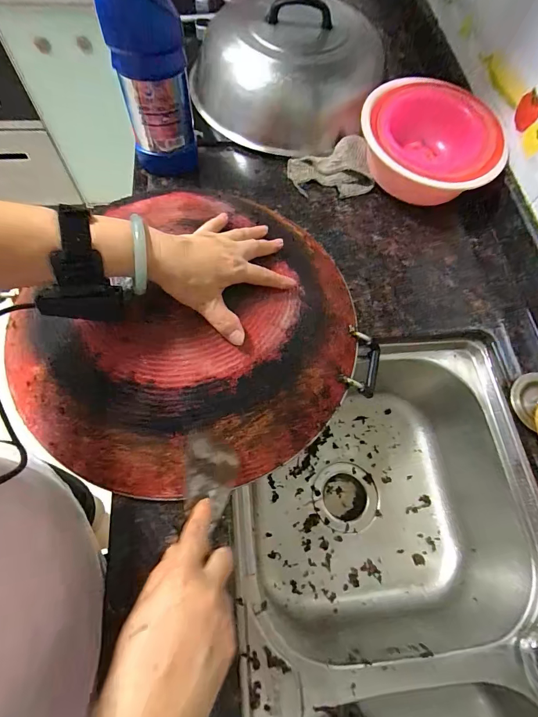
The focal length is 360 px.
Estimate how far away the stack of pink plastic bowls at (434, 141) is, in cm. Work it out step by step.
Edge pixels: (364, 141), (506, 142)
Physical size ≈ 24.3 cm
Size in the image = √((506 − 364)² + (142 − 141)²) = 142 px
Distance = focal length × physical size ÷ size in the image = 360 × 24.3 ÷ 142 = 61.6 cm
